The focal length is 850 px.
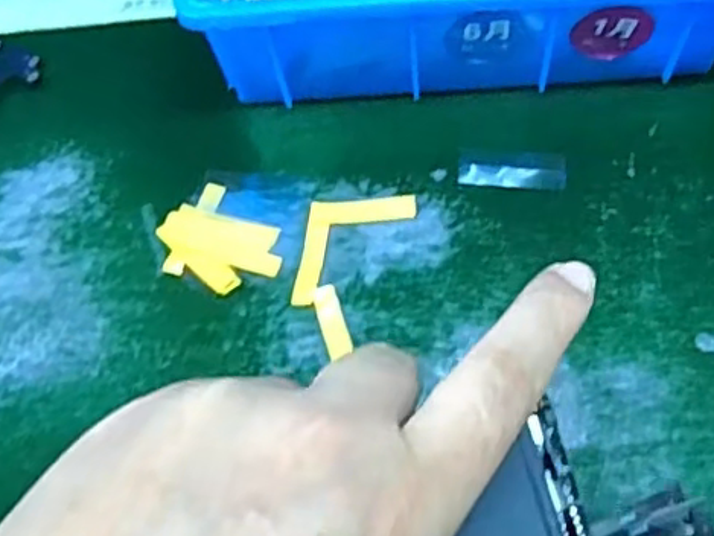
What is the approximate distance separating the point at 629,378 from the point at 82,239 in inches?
7.44

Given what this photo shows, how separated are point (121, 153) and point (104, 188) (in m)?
0.015

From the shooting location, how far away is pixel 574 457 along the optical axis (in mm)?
260

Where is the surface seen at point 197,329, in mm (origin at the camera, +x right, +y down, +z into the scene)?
(-50, 19, 287)

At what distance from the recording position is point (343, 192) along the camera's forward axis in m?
0.304

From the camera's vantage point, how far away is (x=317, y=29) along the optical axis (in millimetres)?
276

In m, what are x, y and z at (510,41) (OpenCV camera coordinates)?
(0.054, -0.079, 0.285)

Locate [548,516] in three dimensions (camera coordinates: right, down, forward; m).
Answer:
(0.041, 0.052, 0.184)

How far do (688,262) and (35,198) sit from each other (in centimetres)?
22.8

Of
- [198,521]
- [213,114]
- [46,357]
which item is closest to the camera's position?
[198,521]

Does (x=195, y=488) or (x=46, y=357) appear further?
(x=46, y=357)

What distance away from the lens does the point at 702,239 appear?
11.19 inches

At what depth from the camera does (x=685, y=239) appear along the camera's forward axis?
28.5 cm

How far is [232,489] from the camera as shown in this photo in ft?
0.494

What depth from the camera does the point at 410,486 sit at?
0.519 ft

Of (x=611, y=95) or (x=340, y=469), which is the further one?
(x=611, y=95)

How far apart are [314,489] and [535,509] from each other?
0.057m

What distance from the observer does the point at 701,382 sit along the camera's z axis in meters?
0.265

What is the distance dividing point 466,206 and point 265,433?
15.7 cm

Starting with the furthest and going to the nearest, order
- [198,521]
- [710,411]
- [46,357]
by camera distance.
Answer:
[46,357]
[710,411]
[198,521]

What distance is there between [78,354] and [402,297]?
0.342ft

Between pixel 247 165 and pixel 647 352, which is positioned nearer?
pixel 647 352

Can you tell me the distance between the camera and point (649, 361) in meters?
0.269
